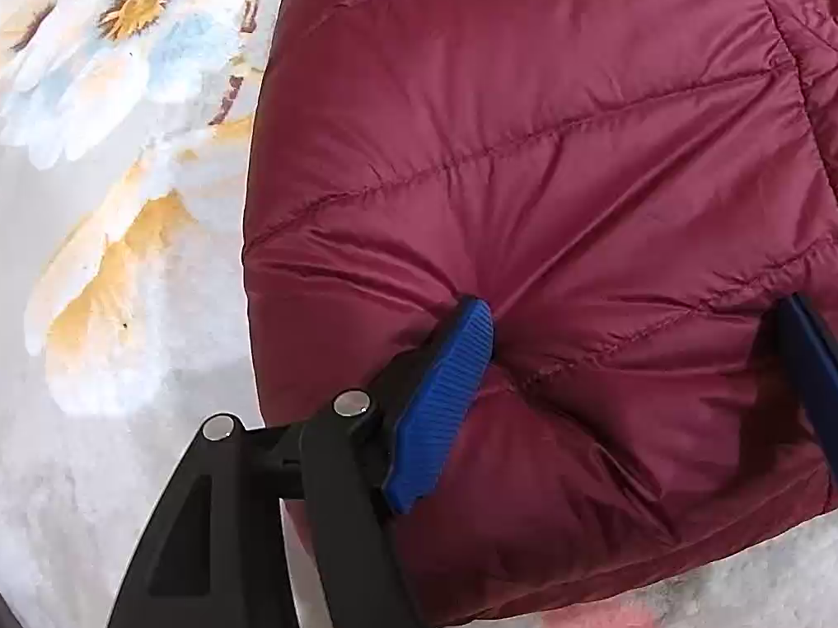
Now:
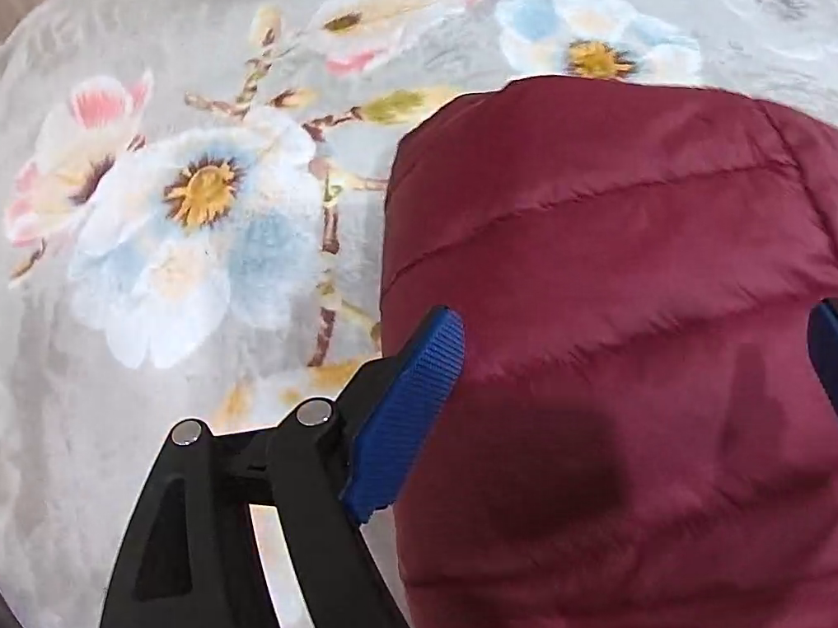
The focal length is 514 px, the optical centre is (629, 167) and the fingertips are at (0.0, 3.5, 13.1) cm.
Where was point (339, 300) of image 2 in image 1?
[248, 67]
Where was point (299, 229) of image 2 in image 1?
[220, 19]
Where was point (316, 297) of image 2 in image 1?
[228, 68]
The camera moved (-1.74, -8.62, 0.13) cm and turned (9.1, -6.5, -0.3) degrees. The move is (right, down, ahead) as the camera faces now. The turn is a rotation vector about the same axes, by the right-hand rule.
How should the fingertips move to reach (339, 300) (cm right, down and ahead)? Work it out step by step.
Match in image 1: (248, 67)
Lens distortion: too large to triangulate
Depth ≈ 23.0 cm
Right of the camera ≈ -15.1 cm
Down from the camera ≈ 6.9 cm
From the fingertips = (right, down, depth) - fingertips = (-15.1, 6.9, 23.0) - (0.0, 3.5, 13.1) = (-15.1, 3.4, 9.9) cm
Between the fingers? no
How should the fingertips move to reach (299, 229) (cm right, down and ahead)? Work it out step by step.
Match in image 1: (220, 19)
Lens distortion: too large to triangulate
Depth ≈ 25.3 cm
Right of the camera ≈ -19.2 cm
Down from the camera ≈ 3.6 cm
From the fingertips = (right, down, depth) - fingertips = (-19.2, 3.6, 25.3) - (0.0, 3.5, 13.1) = (-19.2, 0.1, 12.2) cm
Between the fingers? no
